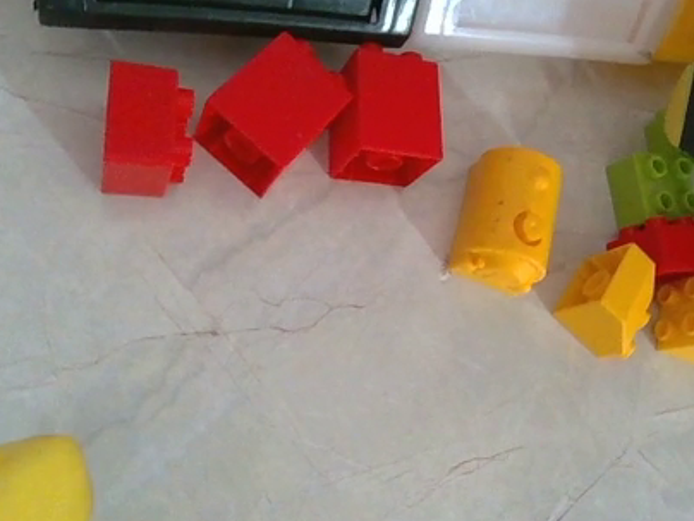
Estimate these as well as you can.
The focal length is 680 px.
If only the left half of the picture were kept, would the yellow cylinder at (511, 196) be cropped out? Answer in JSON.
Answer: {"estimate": "yes"}
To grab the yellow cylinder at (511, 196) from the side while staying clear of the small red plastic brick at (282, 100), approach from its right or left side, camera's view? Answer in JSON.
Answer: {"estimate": "right"}
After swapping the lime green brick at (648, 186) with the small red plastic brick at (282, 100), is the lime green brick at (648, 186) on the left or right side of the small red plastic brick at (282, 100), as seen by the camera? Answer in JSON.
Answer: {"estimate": "left"}
